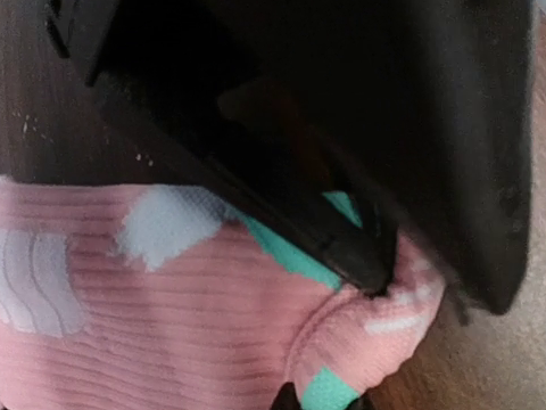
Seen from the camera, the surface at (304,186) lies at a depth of 74 millimeters.
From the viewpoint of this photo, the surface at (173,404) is 108 millimeters away.
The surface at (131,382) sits 113 millimeters from the camera.
